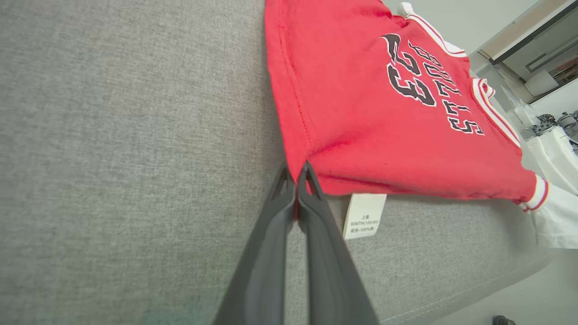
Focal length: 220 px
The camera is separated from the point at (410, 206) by 6.8 inches.
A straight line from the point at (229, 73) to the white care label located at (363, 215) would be 5.0 inches long.
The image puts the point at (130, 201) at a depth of 3.7 inches.
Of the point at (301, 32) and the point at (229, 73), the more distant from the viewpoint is the point at (301, 32).
